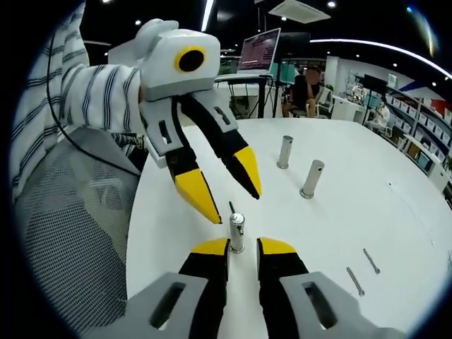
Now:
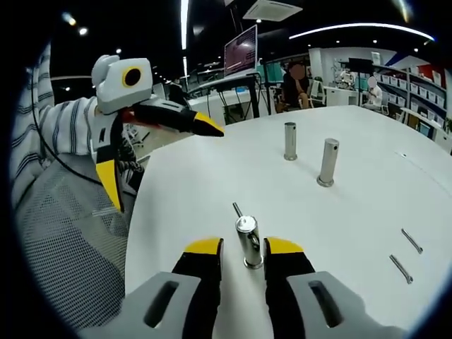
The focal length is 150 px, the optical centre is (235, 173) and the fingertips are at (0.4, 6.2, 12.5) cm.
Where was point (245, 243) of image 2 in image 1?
[234, 232]
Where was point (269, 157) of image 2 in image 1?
[263, 161]
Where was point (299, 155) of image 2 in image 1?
[290, 166]
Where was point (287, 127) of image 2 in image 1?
[284, 140]
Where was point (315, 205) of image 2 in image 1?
[292, 213]
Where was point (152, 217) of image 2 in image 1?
[155, 201]
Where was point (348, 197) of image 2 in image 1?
[323, 212]
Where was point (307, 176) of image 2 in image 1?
[292, 186]
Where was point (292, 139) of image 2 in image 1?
[287, 151]
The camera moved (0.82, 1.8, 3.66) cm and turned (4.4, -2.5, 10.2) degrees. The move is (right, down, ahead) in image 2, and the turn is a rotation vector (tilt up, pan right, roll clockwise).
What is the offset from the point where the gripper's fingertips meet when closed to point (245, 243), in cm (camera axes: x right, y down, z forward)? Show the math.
Same point in image 1: (234, 232)
Lens distortion: small
Corrected for the turn = (234, 232) rotated by (-4.4, 2.5, -10.2) degrees = (252, 244)
Disparity in x = 252 − 245 = 7 px, too small to triangulate
Estimated depth ≈ 9.1 cm
Right of the camera ≈ 0.7 cm
Down from the camera ≈ 4.7 cm
Offset = (right, down, depth) − fingertips = (0.7, 4.7, 9.1) − (0.4, 6.2, 12.5) = (0.3, -1.5, -3.4) cm
Is that point where the fingertips would close? maybe
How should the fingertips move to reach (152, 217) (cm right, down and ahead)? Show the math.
Same point in image 1: (155, 201)
Lens distortion: too large to triangulate
Estimated depth ≈ 18.9 cm
Right of the camera ≈ -12.2 cm
Down from the camera ≈ 6.5 cm
Offset = (right, down, depth) − fingertips = (-12.2, 6.5, 18.9) − (0.4, 6.2, 12.5) = (-12.6, 0.3, 6.4) cm
Is that point where the fingertips would close? no
